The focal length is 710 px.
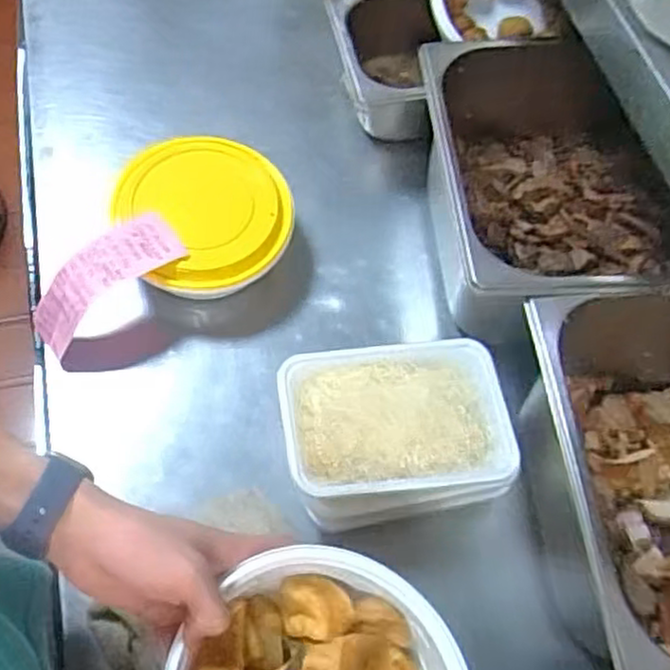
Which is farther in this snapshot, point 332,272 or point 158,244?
point 332,272

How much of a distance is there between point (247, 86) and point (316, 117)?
3.66 inches

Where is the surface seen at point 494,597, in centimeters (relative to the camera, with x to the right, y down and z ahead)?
(12.3, 21.2, 60.9)

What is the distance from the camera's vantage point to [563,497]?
61.5 centimetres

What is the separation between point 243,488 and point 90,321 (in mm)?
227

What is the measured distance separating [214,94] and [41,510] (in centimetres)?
56.3

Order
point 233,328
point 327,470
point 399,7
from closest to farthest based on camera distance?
point 327,470 < point 233,328 < point 399,7

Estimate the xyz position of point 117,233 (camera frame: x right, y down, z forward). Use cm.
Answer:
(-19.6, -9.1, 60.8)

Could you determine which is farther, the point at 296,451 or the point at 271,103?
the point at 271,103

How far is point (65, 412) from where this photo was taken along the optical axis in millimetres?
605

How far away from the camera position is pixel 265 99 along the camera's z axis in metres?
0.806

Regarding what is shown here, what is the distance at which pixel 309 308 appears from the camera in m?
0.678

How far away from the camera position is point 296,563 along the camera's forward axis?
43.3 cm

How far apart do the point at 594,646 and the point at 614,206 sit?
1.249 ft

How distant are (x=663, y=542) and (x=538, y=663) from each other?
13.6 cm

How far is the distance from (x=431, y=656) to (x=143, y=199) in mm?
435

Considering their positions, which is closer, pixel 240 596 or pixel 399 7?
pixel 240 596

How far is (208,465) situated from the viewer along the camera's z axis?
600 millimetres

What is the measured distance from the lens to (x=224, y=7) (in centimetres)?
86.2

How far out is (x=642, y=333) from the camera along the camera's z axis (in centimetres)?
61.0

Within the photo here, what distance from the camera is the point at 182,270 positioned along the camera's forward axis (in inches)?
24.11

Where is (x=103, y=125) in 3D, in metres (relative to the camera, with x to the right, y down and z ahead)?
(-0.258, -0.233, 0.749)

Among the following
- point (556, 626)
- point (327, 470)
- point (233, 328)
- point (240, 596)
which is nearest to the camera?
point (240, 596)
